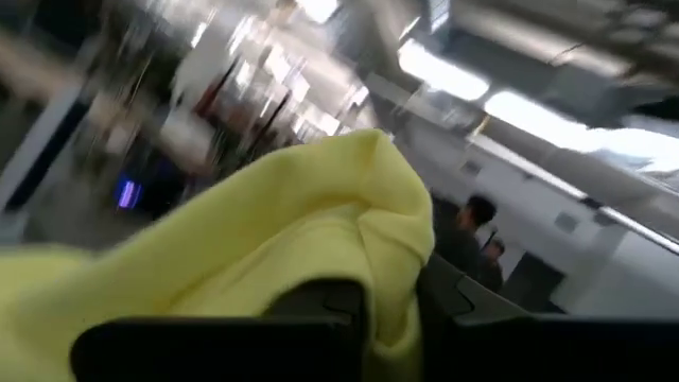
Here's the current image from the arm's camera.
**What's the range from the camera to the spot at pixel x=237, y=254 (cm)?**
Close to 9.3 cm.

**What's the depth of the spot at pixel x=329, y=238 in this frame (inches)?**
The depth is 3.2 in.

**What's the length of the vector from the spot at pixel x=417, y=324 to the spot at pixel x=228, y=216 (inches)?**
Estimated: 2.1 in.

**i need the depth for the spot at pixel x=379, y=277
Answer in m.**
Roughly 0.076 m from the viewpoint.

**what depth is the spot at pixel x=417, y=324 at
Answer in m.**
It's 0.075 m away.

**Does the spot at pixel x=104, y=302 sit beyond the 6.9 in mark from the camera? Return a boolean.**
False

